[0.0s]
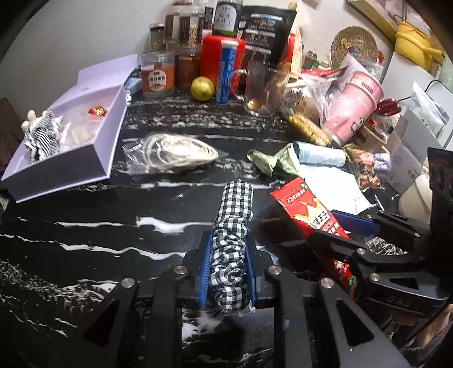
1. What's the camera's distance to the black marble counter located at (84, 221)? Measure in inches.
5.9 inches
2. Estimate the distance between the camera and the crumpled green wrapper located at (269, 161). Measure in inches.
8.3 inches
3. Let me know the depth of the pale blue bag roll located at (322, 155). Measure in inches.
9.7 inches
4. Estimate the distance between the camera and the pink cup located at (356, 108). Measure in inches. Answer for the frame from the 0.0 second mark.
9.4 inches
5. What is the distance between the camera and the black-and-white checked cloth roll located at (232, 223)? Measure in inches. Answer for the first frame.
4.3 inches
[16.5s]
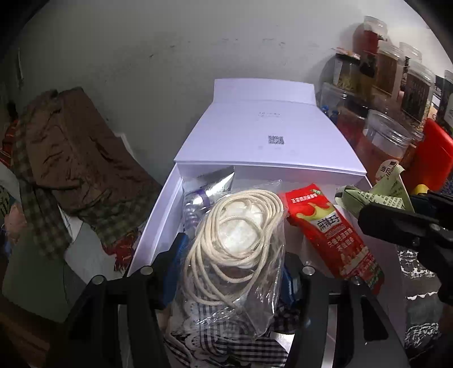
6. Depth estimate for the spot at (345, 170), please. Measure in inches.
6.2 inches
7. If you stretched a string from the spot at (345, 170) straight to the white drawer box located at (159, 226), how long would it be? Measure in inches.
7.9 inches
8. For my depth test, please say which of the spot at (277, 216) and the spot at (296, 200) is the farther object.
the spot at (296, 200)
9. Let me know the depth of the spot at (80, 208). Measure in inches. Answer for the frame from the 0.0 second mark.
6.2 inches
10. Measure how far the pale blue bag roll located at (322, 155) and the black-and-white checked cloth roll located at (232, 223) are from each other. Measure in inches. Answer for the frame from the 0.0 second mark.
8.7 inches
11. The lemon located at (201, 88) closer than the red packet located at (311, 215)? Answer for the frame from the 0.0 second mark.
no
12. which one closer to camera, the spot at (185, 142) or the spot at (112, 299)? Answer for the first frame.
the spot at (112, 299)
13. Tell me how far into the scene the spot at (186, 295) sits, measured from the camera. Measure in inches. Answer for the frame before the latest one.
2.6 inches
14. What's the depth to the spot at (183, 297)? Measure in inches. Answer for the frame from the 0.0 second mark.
2.5 inches
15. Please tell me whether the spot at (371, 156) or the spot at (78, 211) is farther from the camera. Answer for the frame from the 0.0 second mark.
the spot at (371, 156)
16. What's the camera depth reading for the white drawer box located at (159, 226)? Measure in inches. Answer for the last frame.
5.7 inches
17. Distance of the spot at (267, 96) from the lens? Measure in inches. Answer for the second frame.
12.3 inches
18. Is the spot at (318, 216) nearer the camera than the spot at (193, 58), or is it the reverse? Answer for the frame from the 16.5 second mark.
the spot at (318, 216)
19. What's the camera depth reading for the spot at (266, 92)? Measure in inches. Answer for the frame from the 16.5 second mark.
12.3 inches
